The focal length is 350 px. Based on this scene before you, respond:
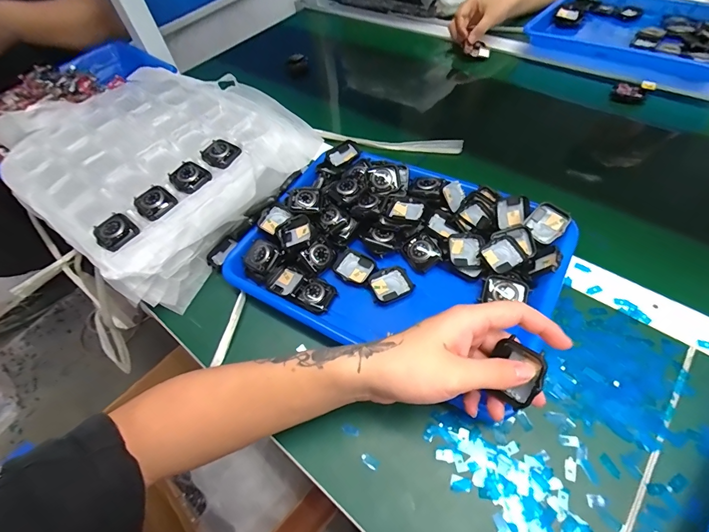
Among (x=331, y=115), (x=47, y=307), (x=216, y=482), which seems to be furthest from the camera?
(x=47, y=307)

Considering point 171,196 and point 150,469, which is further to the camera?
point 171,196

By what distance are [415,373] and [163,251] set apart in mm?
302

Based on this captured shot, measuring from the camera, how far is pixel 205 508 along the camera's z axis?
843 millimetres

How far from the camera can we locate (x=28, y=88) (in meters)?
0.639

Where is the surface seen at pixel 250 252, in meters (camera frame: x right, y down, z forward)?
(-0.121, -0.016, 0.410)

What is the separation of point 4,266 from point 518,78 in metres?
1.561

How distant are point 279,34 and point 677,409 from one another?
3.194ft

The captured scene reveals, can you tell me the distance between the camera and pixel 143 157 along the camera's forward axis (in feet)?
1.484

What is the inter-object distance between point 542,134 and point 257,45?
1243 millimetres

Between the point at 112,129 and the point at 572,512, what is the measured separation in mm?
681

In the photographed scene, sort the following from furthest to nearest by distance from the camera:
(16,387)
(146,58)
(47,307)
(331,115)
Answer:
(47,307), (16,387), (331,115), (146,58)

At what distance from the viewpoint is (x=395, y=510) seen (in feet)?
0.923

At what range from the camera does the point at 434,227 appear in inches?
15.98

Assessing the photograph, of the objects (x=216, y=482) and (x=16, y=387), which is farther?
(x=16, y=387)

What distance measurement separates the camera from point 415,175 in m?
0.438

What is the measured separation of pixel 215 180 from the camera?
0.409 m

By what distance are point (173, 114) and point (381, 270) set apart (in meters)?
0.392

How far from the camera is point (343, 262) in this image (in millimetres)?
407

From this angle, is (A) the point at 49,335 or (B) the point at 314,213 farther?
(A) the point at 49,335

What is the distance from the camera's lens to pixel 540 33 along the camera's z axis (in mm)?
631

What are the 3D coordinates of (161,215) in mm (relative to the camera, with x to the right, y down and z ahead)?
(-214, -56, 390)

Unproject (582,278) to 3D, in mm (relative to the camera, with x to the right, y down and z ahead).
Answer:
(241, 13, 371)
